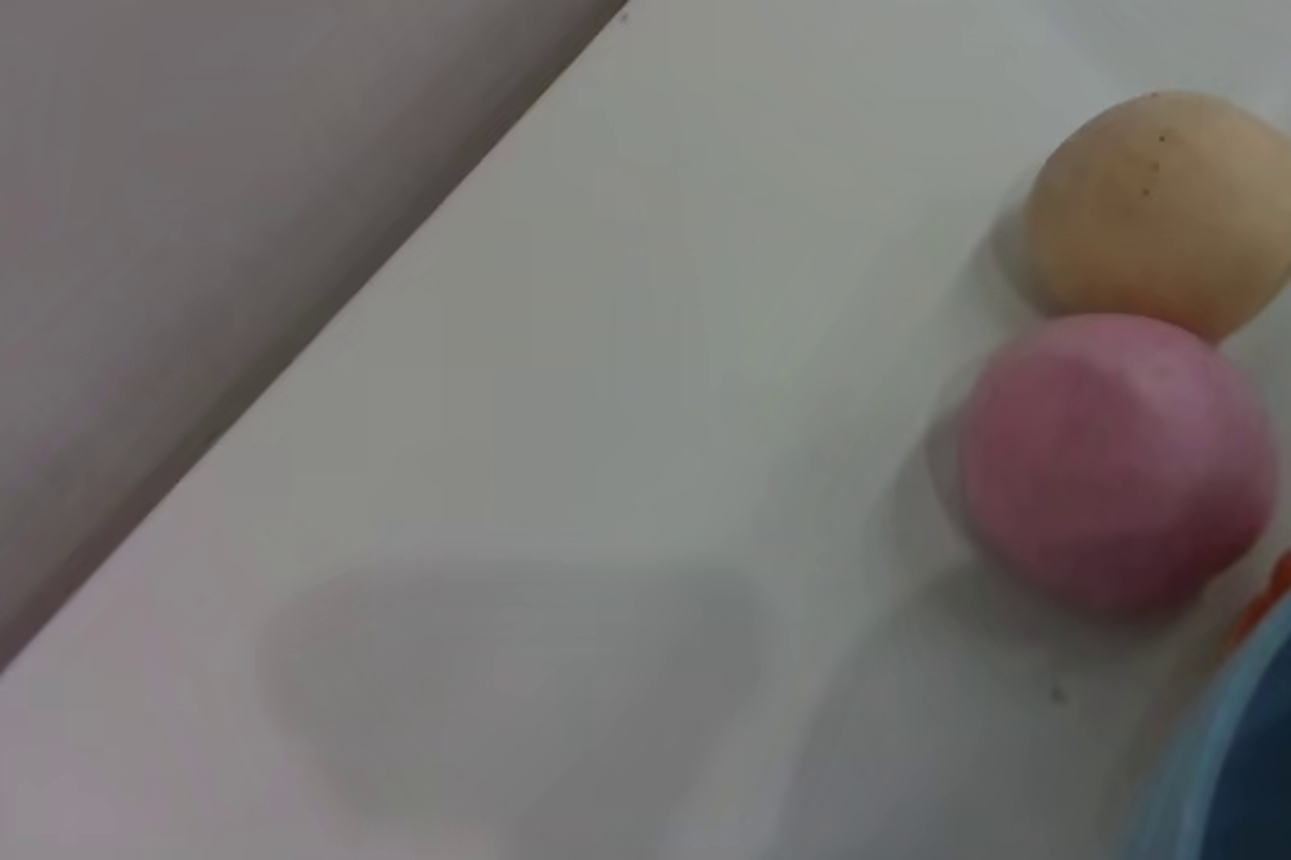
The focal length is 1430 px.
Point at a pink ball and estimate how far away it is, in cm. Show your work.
Location: (1117, 460)
Edge pixels: (988, 369), (1243, 551)
Span in pixels = √((1243 - 988)² + (551 - 369)²) = 313 px
True span ≈ 6.2 cm
Distance from the camera = focal length · true span / span in pixels = 1430 · 6.2 / 313 = 28.3 cm
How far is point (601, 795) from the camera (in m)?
0.296
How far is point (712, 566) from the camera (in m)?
0.319
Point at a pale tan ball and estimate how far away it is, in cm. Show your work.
Location: (1176, 213)
Edge pixels: (1154, 316), (1199, 95)
Span in pixels = √((1199 - 1154)² + (316 - 95)²) = 226 px
True span ≈ 5.1 cm
Distance from the camera = focal length · true span / span in pixels = 1430 · 5.1 / 226 = 32.3 cm
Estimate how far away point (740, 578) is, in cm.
31.8
